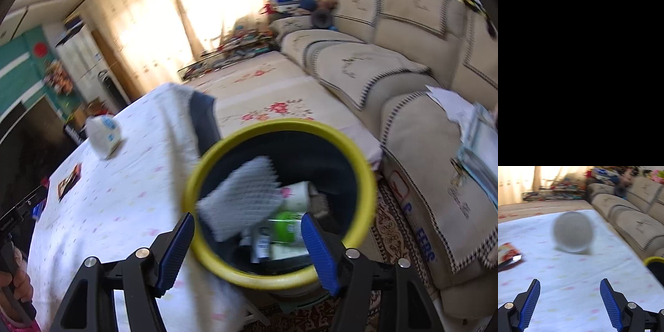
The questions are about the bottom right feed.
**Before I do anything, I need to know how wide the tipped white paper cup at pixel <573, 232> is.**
approx. 8.9 cm

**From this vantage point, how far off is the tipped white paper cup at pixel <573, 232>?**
approx. 25.7 cm

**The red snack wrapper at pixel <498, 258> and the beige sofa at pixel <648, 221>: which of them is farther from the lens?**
the beige sofa

